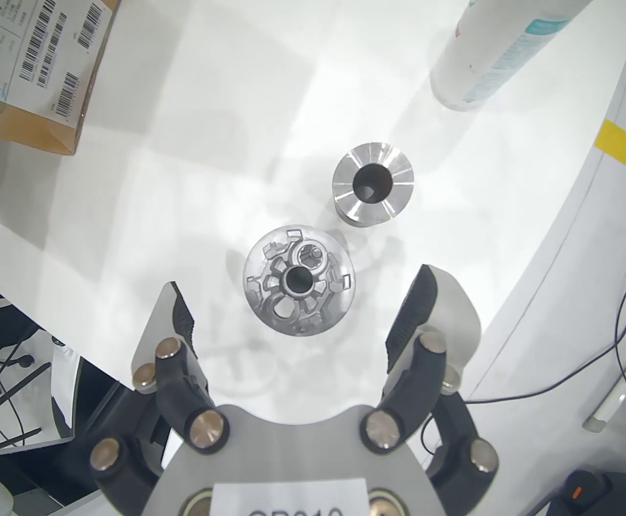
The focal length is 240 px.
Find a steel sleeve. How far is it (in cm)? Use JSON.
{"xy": [391, 195], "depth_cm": 10.7}
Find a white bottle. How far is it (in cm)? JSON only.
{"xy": [489, 54], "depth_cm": 9.1}
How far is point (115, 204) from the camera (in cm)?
19.0
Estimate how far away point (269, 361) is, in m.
0.18
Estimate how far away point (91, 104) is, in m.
0.18
